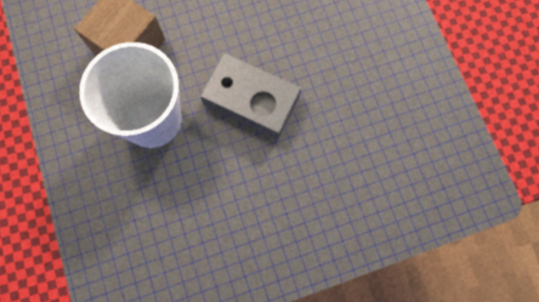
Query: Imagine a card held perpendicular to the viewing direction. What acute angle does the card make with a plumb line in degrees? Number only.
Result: 77
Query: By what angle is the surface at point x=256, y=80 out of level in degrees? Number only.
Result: 0
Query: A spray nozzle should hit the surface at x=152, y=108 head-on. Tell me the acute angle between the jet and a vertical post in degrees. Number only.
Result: 0
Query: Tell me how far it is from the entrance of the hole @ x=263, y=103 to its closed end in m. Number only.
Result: 0.01
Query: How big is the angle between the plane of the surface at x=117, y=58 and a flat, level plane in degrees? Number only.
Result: 83
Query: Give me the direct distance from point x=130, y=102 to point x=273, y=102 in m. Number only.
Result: 0.13
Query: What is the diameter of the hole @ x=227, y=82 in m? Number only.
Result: 0.01
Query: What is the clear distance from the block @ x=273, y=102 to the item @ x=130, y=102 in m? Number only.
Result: 0.02
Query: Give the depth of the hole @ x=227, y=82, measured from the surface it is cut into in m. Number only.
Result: 0.02
